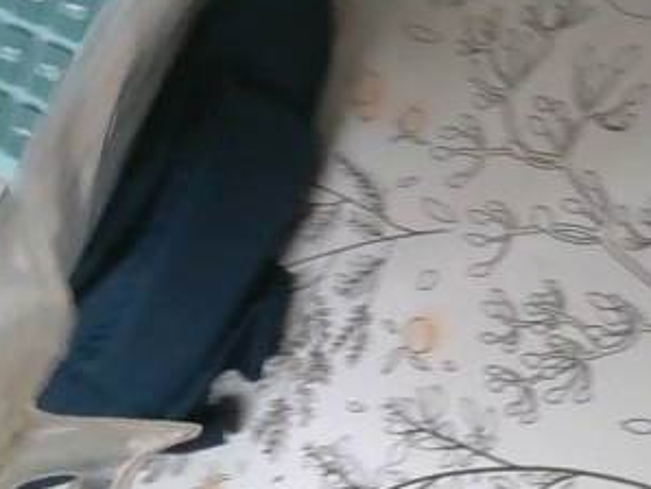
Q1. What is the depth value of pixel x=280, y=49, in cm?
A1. Roughly 22.3 cm from the viewpoint.

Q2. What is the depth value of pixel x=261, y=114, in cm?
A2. Roughly 21.9 cm from the viewpoint.

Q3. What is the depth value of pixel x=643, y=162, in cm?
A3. Roughly 17.4 cm from the viewpoint.

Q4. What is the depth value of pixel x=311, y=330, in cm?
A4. Roughly 23.9 cm from the viewpoint.

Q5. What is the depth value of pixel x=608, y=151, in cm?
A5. Roughly 18.0 cm from the viewpoint.

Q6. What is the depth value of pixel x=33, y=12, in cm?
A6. Roughly 27.1 cm from the viewpoint.

